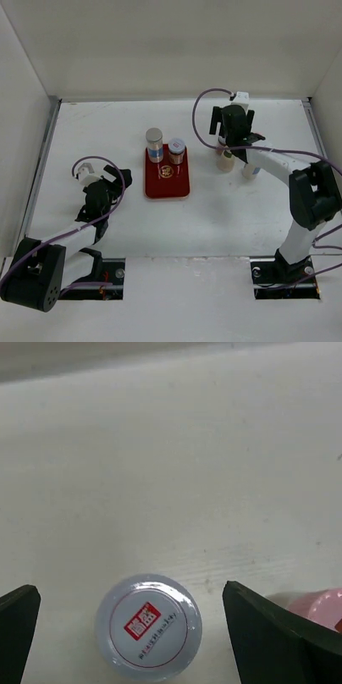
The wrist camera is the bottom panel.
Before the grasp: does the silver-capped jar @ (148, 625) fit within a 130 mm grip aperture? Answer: Yep.
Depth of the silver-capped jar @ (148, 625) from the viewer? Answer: 18.8 cm or so.
